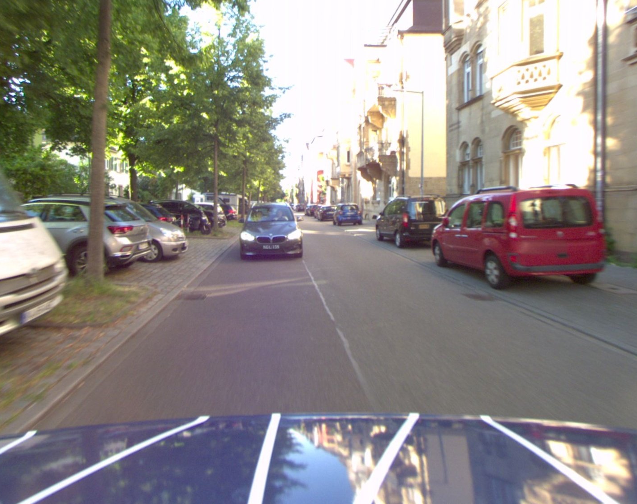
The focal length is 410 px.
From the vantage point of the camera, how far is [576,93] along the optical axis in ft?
34.7

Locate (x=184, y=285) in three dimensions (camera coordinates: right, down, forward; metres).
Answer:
(-2.85, 0.69, 8.41)

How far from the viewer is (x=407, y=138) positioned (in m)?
24.7

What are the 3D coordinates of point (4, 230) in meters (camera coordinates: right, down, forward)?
(-3.37, -0.22, 4.02)

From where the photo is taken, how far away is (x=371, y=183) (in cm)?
3276

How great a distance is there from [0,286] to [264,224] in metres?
8.67

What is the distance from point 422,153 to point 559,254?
47.5 feet

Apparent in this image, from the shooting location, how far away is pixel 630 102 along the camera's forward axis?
9387mm

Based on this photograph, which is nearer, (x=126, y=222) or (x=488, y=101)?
(x=126, y=222)

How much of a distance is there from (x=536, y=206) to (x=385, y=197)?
855 inches

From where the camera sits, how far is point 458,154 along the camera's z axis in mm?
17284

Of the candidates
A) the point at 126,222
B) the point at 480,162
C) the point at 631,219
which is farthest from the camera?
the point at 480,162

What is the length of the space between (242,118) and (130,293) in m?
11.2

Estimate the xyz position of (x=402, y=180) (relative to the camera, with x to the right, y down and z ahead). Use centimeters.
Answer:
(492, -449, 2531)

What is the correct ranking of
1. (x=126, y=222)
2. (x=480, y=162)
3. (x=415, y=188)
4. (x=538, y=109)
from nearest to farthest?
(x=126, y=222) < (x=538, y=109) < (x=480, y=162) < (x=415, y=188)

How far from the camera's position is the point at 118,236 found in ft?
24.9

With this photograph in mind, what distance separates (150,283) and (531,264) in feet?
23.4

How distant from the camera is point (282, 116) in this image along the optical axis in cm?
2006

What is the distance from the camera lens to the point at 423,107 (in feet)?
67.3

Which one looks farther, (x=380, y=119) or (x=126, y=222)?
(x=380, y=119)

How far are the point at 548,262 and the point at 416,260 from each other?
5.31 metres

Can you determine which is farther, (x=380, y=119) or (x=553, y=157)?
(x=380, y=119)

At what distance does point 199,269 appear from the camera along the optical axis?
10.4 meters
